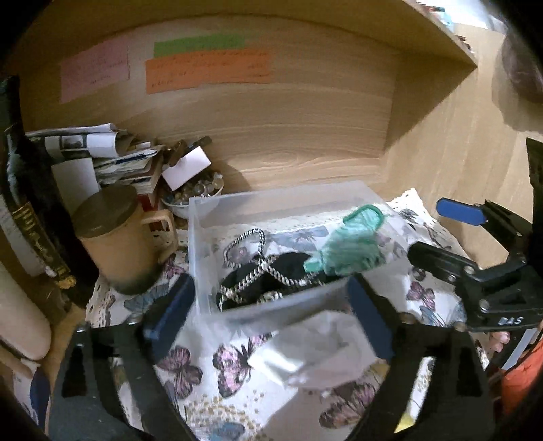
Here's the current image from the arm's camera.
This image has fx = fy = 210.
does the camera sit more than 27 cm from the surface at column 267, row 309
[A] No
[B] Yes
A
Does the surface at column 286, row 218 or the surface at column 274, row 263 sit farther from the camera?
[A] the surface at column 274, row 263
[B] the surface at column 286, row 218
B
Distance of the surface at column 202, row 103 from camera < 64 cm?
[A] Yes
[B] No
A
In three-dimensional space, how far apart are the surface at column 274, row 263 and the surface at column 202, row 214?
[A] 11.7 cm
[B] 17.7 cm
A
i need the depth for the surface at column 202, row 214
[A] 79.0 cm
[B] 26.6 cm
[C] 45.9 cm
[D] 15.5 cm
B
